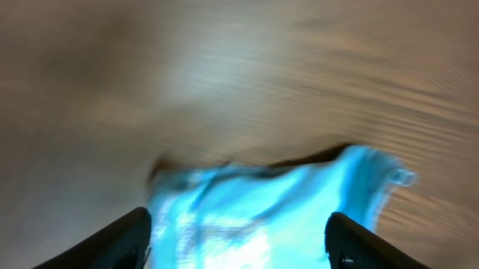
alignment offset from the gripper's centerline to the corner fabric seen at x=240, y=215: right by 0.1 cm, down by 10.0 cm
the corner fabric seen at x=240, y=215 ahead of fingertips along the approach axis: 10.5 cm
